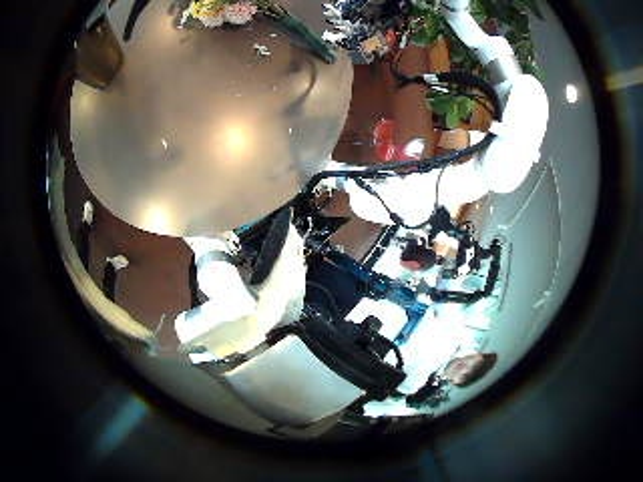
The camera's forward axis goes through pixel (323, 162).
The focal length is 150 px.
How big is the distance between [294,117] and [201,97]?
0.234 m

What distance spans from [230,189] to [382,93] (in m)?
2.427

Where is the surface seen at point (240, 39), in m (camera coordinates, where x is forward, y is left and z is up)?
(0.257, 0.194, 0.288)

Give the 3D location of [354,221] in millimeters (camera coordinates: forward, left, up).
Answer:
(2256, -477, -913)

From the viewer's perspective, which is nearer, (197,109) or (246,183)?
(197,109)

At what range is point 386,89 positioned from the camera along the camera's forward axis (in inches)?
87.31

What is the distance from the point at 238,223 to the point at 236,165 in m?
0.152

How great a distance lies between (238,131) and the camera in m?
0.310

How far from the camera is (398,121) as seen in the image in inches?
107.00

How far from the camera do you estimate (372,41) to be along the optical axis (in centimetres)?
26.7

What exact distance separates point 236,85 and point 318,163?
0.325 meters

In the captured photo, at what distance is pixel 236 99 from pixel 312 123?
0.225 metres

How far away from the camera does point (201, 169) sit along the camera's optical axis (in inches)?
10.54

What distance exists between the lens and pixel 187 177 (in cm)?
24.8

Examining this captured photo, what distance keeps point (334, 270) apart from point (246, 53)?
3.075 feet

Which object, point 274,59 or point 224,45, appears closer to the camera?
point 224,45

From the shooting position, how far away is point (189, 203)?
255 millimetres

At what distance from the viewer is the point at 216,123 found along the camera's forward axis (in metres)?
0.273

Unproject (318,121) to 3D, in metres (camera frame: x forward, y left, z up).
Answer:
(0.464, 0.017, 0.130)

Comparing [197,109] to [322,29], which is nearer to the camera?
[197,109]

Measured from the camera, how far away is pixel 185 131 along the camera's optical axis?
233mm
